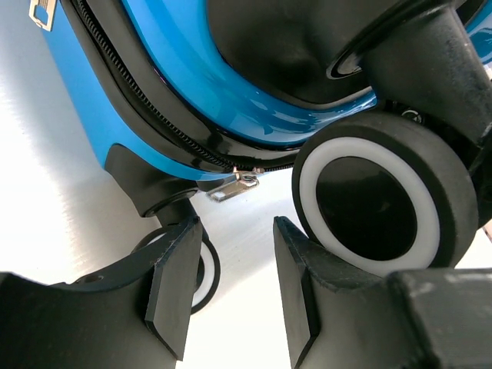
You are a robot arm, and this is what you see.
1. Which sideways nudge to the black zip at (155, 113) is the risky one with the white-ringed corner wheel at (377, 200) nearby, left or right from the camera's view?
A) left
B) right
B
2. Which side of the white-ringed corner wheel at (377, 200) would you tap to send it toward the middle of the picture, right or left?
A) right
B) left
A
